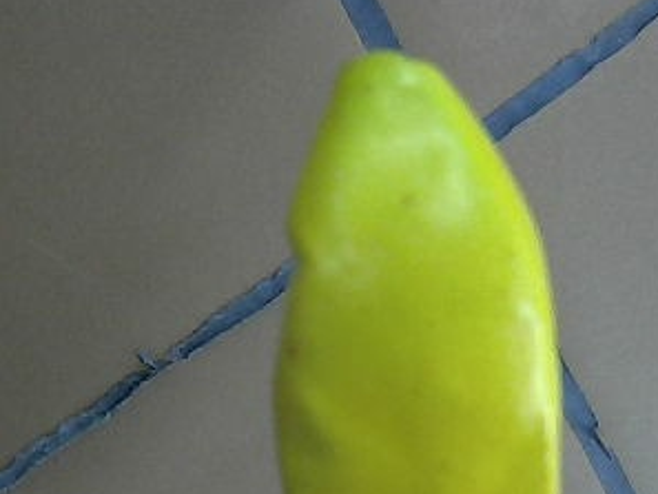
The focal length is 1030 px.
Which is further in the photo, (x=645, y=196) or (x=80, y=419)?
(x=645, y=196)

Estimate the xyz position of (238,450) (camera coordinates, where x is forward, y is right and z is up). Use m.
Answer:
(0.328, -0.029, -0.065)

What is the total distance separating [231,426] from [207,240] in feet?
0.205

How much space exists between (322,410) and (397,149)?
5.1 cm

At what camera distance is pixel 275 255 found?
31.4cm

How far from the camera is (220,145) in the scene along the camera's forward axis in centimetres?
29.7

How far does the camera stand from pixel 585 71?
1.104 ft

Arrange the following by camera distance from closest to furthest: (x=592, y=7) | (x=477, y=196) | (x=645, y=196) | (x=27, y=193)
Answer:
(x=477, y=196), (x=27, y=193), (x=592, y=7), (x=645, y=196)

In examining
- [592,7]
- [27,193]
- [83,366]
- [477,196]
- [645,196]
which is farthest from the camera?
[645,196]

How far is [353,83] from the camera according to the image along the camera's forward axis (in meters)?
0.213

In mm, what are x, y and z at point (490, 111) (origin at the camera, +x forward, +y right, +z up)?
(327, 51, 43)

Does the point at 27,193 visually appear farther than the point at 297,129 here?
No

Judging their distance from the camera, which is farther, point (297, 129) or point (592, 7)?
point (592, 7)

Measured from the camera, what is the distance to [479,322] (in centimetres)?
17.5

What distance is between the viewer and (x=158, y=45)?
0.283 meters

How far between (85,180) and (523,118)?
141 mm

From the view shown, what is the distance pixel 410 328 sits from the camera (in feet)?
0.571

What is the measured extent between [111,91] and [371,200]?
0.124 m

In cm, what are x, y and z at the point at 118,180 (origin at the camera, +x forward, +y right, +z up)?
(28.9, -5.9, 1.9)

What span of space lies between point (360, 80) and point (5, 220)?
0.121 meters

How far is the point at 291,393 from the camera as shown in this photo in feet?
0.574

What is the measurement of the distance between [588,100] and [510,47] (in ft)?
0.117

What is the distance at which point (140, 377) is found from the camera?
1.014 ft
